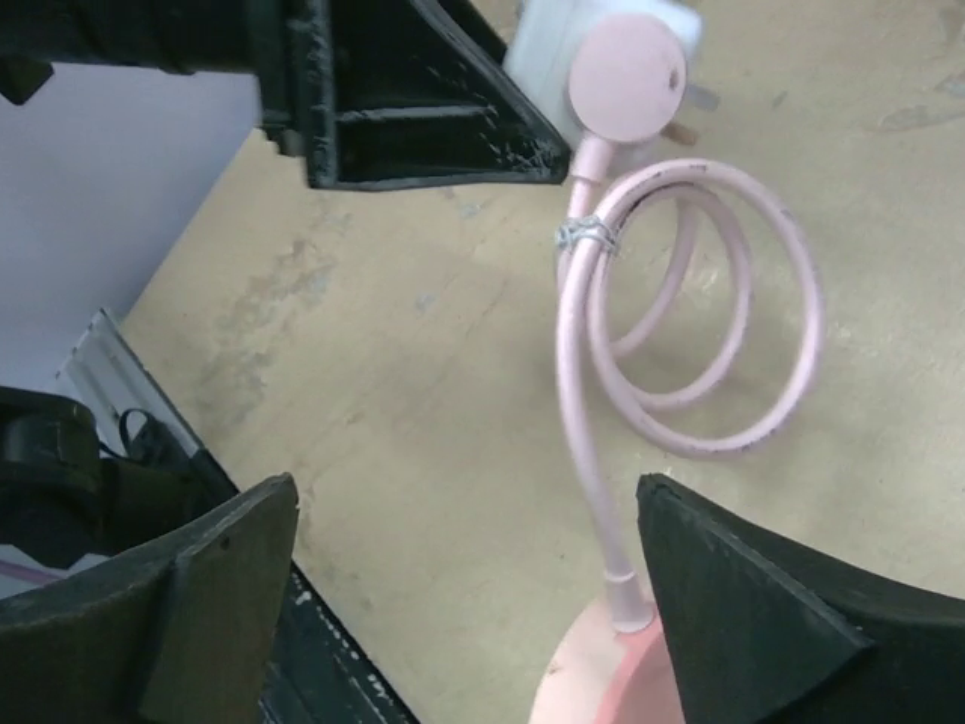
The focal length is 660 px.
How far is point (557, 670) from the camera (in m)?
0.203
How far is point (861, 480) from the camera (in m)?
0.259
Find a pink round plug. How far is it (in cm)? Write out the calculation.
Pixel: (626, 83)
Opposite edges: (569, 79), (685, 79)
Span in pixels = 685 - 569 = 116 px
True span ≈ 3.5 cm
Distance = focal length * true span / span in pixels = 660 * 3.5 / 116 = 19.9 cm
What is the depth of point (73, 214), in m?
0.596
